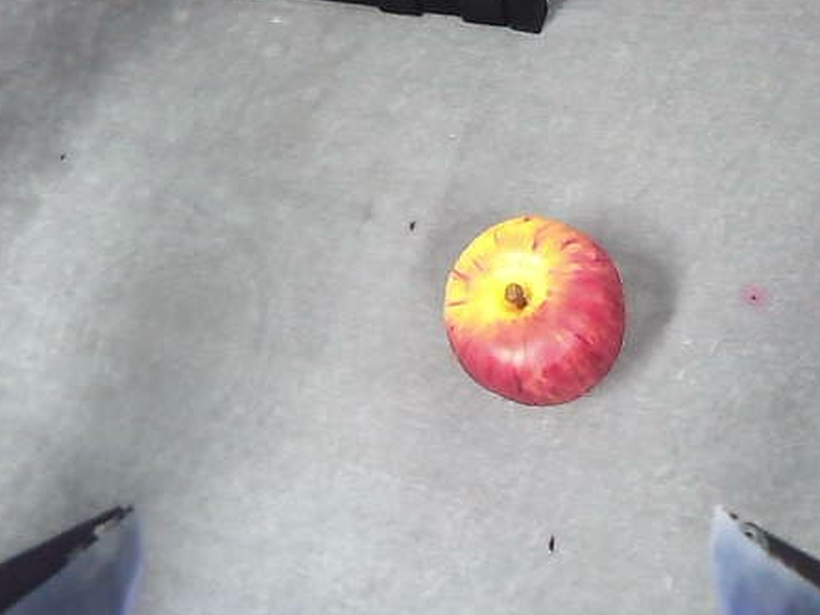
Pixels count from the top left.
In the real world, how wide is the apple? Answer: 0.069 meters
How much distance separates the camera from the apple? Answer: 0.307 meters
